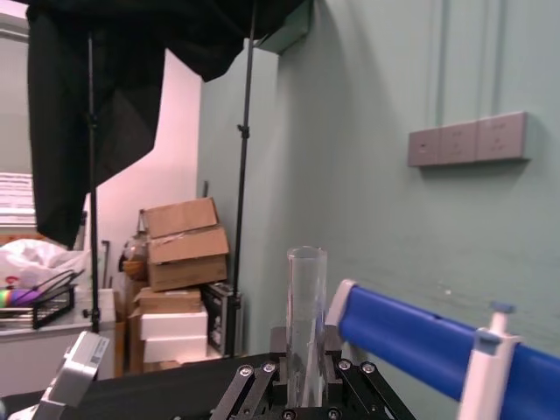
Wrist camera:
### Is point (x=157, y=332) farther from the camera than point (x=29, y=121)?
yep

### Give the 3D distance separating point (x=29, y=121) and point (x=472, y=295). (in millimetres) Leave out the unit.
1246

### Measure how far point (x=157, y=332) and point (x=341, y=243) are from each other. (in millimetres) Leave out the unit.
1073

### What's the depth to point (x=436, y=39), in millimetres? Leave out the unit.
830

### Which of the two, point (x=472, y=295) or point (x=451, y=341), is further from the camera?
point (x=472, y=295)

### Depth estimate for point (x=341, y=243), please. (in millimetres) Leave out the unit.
1124

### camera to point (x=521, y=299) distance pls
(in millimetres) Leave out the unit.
649

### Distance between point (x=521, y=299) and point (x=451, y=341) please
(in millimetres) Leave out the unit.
427

